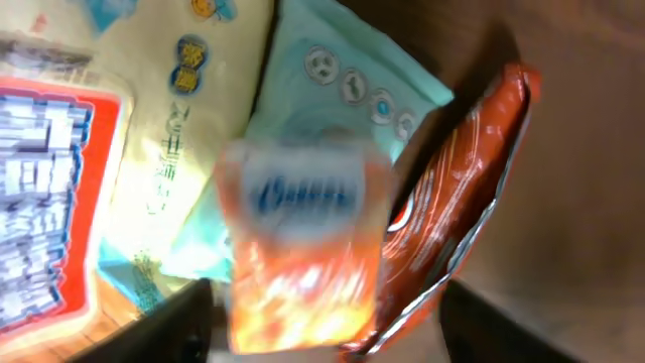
Input: Tell me how to nudge the arm so it's aiming right at the blurred orange packet at column 302, row 252. (Unit: meters)
Output: 0.006 m left and 0.010 m up to line up with the blurred orange packet at column 302, row 252.
Input: Along the approach direction, how far is the blurred orange packet at column 302, row 252 past the fingertips, in meters?
Output: Something like 0.008 m.
Input: How much should the hand move in the plane normal to the approach direction to point right at the snack bags at column 161, row 151, in meters?
Output: Correction is 0.055 m left and 0.032 m up.
Input: How far is it, along the gripper's heading, from the fingertips to the snack bags at column 161, row 151, in meters?
Output: Roughly 0.034 m.
